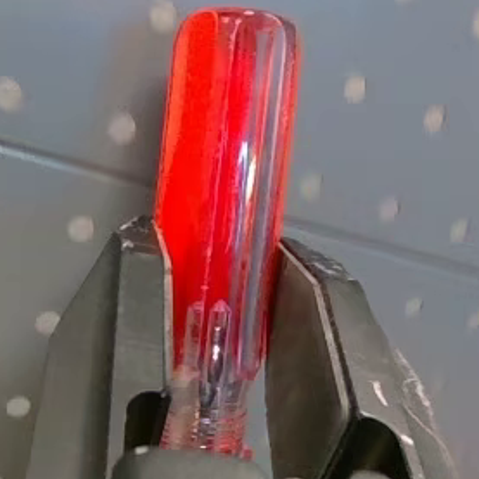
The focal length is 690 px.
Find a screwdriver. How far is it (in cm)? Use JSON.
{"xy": [223, 180], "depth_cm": 11.2}
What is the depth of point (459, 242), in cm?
17.3
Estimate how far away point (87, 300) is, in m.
0.098
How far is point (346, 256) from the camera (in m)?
0.165
